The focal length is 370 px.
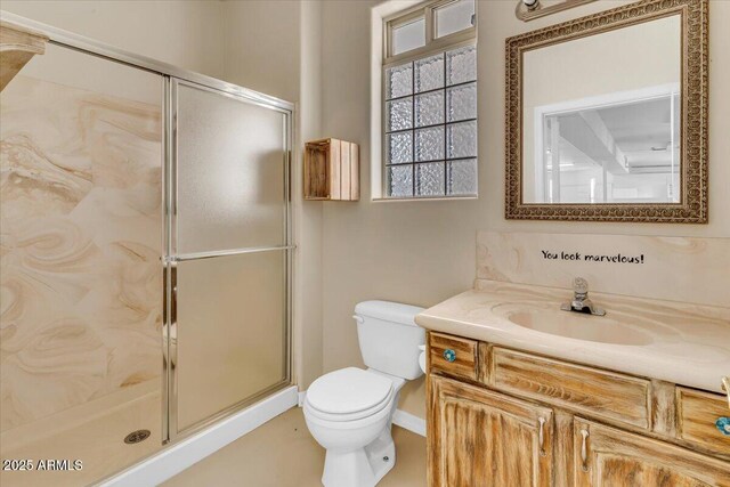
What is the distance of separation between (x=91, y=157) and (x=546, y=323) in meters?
2.46

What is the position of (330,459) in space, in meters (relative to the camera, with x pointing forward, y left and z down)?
(1.63, 0.15, 0.96)

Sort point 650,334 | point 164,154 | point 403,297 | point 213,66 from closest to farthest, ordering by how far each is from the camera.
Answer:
point 650,334, point 164,154, point 403,297, point 213,66

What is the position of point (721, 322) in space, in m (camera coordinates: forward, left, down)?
(1.25, -1.21, 0.27)

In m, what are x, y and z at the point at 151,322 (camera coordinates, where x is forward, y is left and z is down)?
(2.34, 1.37, 0.50)

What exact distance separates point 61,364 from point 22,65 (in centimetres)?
180

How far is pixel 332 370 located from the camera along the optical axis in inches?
95.6

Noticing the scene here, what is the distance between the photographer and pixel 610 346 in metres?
1.01

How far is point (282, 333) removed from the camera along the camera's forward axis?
2.31 m

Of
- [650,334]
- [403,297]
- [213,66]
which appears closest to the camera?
[650,334]

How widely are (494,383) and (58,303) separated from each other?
2227 millimetres

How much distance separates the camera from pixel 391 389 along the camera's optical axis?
1.69 metres

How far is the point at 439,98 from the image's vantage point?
206 cm

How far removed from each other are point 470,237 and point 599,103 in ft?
2.52

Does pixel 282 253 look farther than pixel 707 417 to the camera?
Yes

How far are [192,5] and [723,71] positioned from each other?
9.63ft

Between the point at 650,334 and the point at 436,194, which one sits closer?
the point at 650,334

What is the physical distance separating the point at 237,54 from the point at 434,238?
6.48ft

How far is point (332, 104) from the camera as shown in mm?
2332

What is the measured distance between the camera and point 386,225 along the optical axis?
2.11m

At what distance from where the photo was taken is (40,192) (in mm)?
1907

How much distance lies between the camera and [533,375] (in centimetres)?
112

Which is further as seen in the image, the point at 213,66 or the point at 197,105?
the point at 213,66
